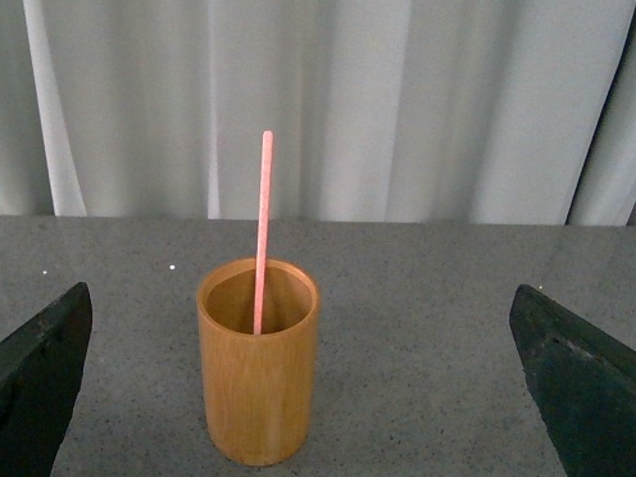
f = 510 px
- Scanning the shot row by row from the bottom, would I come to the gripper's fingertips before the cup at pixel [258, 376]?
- No
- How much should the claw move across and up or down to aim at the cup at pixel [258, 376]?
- Left 0.3 cm; down 19.4 cm
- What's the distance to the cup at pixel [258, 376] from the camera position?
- About 31.8 cm
